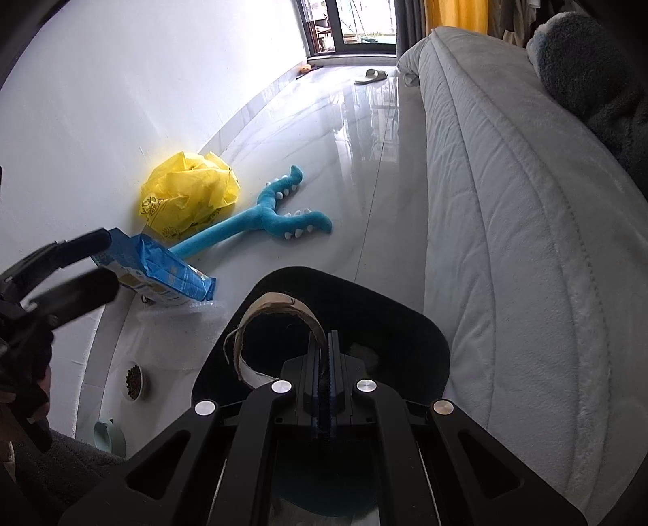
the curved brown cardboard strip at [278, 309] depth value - 11.0 cm
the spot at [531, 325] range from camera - 8.9 cm
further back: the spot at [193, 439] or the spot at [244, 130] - the spot at [244, 130]
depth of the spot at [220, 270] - 64.2 cm
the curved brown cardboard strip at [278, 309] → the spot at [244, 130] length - 122.9 cm
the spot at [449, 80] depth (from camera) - 28.2 cm
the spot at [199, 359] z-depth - 52.5 cm
